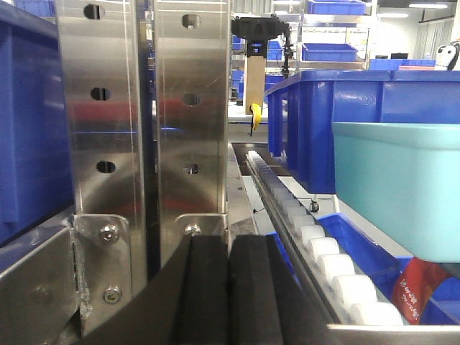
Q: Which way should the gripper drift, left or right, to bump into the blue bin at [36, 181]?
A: left
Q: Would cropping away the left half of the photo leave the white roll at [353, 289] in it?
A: yes
